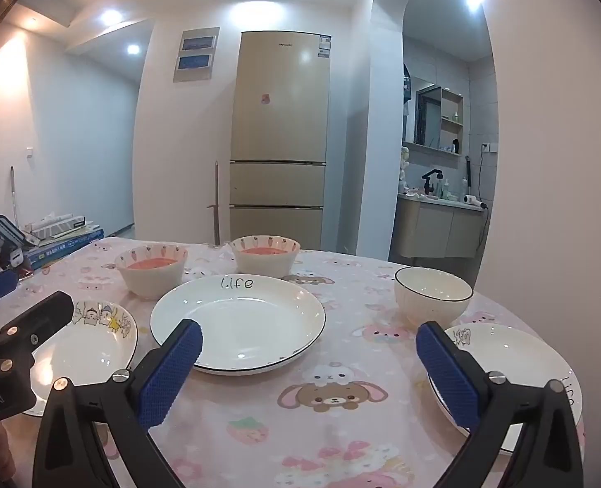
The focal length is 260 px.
**Question:** More than 300 millimeters between the camera and the spot at [341, 268]?
**Answer:** yes

**Question:** Please report the distance between the lens and the spot at [101, 203]. Roughly is fine.
**Answer:** 2519 millimeters, roughly.

**Question:** Given the spot at [476, 236] and the spot at [504, 369], return the one closer to the camera.
**Answer:** The spot at [504, 369] is in front.

**Question:** How far from the camera would you say the spot at [276, 73] is? Roughly is fine.
**Answer:** The camera is 1164 millimeters from the spot at [276, 73].

